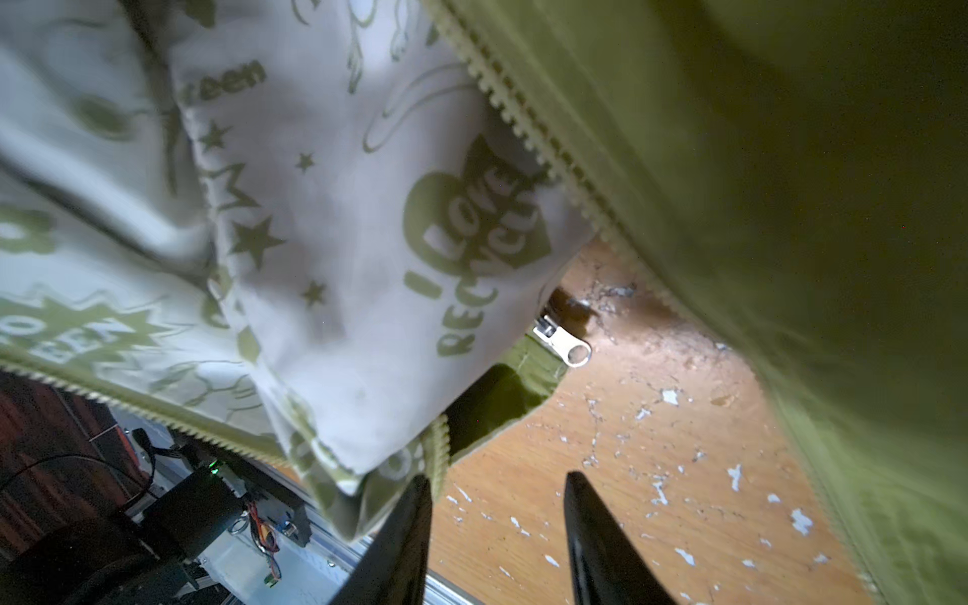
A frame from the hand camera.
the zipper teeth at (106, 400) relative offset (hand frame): 4.9 in to the left; 0.4 in up; 0.9 in forward
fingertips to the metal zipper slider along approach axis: 1.7 in
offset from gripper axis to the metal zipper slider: 1.2 in to the right; 0.6 in up
